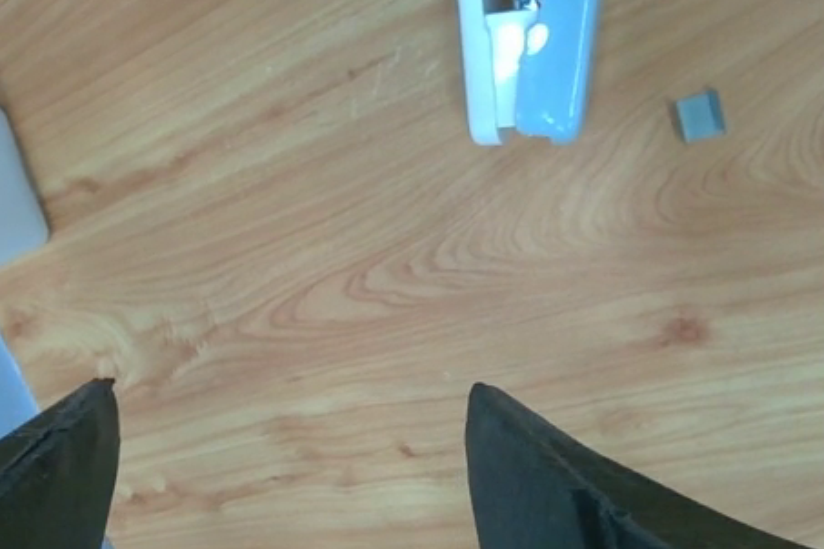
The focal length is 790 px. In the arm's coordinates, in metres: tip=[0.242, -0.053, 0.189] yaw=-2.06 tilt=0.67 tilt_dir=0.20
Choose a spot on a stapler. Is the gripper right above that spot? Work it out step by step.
Stapler: at (541, 6)
Going straight down, the gripper lands at: (505, 189)
Error right in the picture ≈ 0.011 m
Error up in the picture ≈ 0.067 m
Picture right, in the arm's axes = (cos(yaw), sin(yaw)) = (cos(-2.06), sin(-2.06)) = (-0.470, -0.883)
Picture up, in the arm's axes = (-sin(yaw), cos(yaw)) = (0.883, -0.470)
Move = error right × picture right + error up × picture up = 0.011 × (-0.470, -0.883) + 0.067 × (0.883, -0.470) = (0.054, -0.041) m
Target = tip + move = (0.242, -0.053) + (0.054, -0.041) = (0.296, -0.094) m
Length of the move = √(0.054² + (-0.041)²) = 0.068 m
Lined up (within 0.02 m)? 0.068 ≥ 0.02, so no
